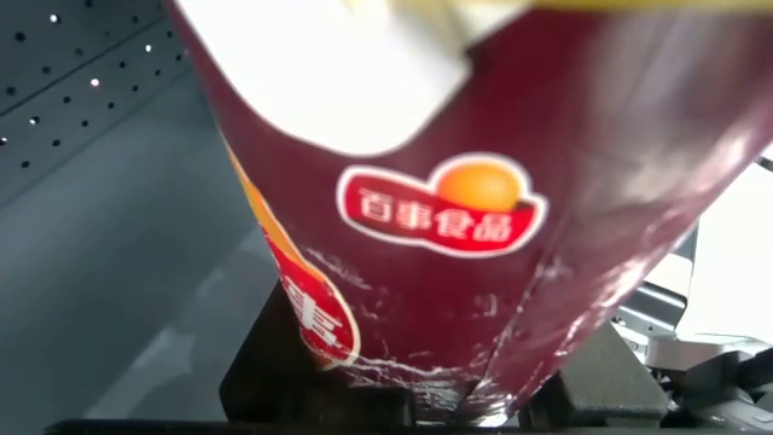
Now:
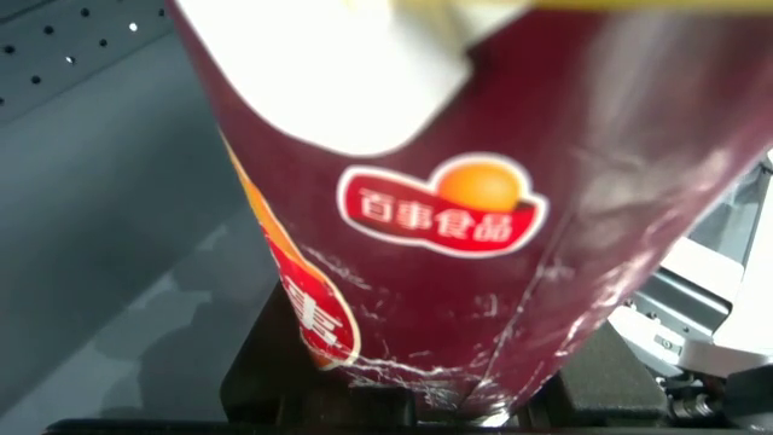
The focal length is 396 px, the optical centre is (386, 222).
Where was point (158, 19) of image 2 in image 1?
[109, 112]
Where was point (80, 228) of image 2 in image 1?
[49, 328]
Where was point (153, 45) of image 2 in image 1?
[107, 136]
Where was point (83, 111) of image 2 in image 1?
[43, 211]
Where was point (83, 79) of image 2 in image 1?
[41, 179]
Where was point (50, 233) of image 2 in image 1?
[18, 338]
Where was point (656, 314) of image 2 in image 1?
[621, 318]
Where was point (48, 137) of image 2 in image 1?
[10, 241]
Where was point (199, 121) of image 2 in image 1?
[158, 204]
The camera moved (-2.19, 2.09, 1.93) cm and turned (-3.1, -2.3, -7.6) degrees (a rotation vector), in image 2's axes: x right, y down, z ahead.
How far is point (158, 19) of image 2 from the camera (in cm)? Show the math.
Match in image 1: (109, 112)
Lens distortion: small
Without the rotation = (109, 112) rotated by (3.1, 2.3, 7.6) degrees = (145, 57)
Parallax in y = 57 - 19 = 38 px
Pixels from centre = 57 - 222 = -165 px
Depth = (focal length · move down - pixels from centre · move ahead) / parallax = (396 · 2.09 - (-165) · 1.93) / 38 = (827.64 - (-318.45)) / 38 = 1146.09 / 38 = 30.2 cm
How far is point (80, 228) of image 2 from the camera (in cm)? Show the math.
Match in image 1: (49, 328)
Lens distortion: small
Without the rotation = (49, 328) rotated by (3.1, 2.3, 7.6) degrees = (69, 260)
Parallax in y = 260 - 228 = 32 px
Pixels from centre = 260 - 222 = 38 px
Depth = (focal length · move down - pixels from centre · move ahead) / parallax = (396 · 2.09 - 38 · 1.93) / 32 = (827.64 - 73.34) / 32 = 754.3 / 32 = 23.6 cm
